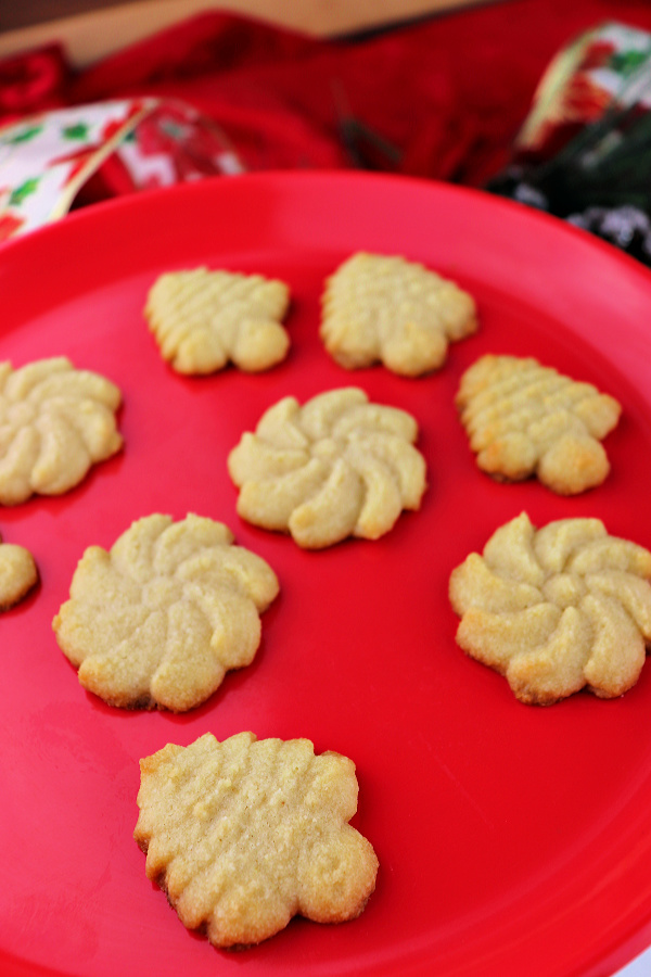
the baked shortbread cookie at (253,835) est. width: 1.6 inches
